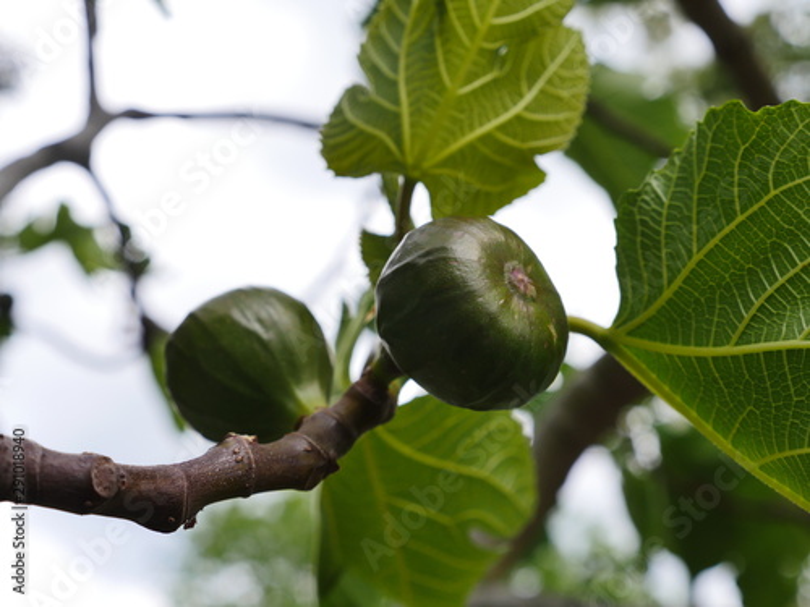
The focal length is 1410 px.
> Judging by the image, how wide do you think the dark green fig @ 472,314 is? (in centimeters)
Probably around 4.2 centimeters.
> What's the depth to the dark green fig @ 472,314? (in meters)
It's about 0.287 meters away.
